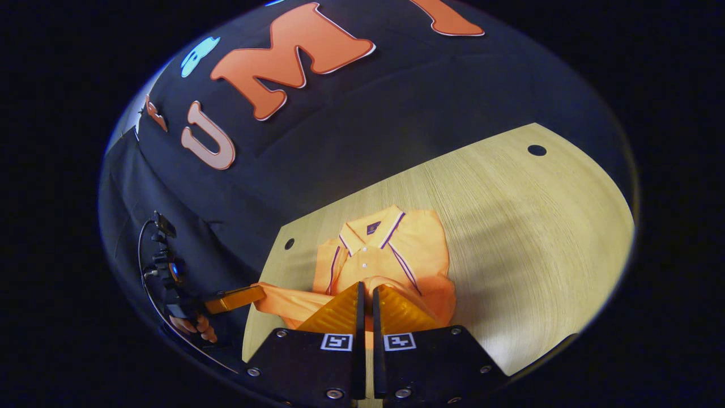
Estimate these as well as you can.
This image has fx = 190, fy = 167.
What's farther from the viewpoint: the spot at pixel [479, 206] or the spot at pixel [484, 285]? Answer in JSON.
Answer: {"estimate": "spot at pixel [479, 206]"}
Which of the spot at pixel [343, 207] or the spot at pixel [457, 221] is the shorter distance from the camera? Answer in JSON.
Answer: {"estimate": "spot at pixel [457, 221]"}
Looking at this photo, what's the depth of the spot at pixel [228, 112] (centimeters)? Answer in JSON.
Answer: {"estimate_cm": 33.0}
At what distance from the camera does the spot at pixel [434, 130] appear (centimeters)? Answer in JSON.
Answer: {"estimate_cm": 39.9}
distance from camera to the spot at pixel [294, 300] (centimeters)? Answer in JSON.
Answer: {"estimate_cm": 19.6}
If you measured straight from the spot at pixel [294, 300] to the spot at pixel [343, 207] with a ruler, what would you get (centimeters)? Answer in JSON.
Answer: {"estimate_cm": 40.6}
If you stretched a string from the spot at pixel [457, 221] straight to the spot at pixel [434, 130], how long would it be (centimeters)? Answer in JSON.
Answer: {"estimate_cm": 27.0}
